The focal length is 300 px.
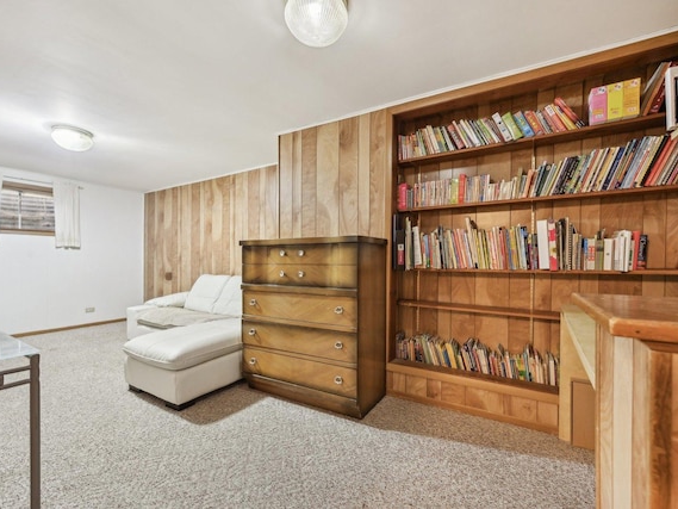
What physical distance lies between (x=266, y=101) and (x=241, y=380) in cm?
223

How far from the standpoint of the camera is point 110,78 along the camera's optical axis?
6.41 ft

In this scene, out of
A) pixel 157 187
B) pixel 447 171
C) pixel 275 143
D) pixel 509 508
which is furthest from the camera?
pixel 157 187

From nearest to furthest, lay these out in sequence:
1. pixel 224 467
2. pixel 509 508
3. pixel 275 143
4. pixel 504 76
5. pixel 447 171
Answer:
1. pixel 509 508
2. pixel 224 467
3. pixel 504 76
4. pixel 447 171
5. pixel 275 143

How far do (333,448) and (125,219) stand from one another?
5181mm

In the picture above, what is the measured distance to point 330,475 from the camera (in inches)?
56.0

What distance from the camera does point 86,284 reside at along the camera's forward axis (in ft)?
15.0

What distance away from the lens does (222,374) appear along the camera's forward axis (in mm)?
2302

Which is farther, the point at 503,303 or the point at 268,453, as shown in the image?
the point at 503,303

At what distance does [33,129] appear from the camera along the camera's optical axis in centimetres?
274

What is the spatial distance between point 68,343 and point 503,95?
5.12 meters

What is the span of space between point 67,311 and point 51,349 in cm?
119

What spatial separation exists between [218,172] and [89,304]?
2853 mm

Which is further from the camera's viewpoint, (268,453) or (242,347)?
(242,347)

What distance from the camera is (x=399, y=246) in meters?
2.19

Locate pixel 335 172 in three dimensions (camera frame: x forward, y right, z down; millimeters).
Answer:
(2467, -23, -682)

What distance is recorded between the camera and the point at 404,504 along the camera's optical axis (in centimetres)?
124

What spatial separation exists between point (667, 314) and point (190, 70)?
2.36 metres

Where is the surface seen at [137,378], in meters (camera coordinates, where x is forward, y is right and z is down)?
(2.25, -1.49, 0.92)

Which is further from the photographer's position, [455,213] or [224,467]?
[455,213]

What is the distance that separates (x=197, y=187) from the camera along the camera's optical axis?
4.61 metres

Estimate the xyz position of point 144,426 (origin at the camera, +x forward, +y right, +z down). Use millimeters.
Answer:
(1863, -1190, 1057)

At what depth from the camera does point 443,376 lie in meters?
2.01
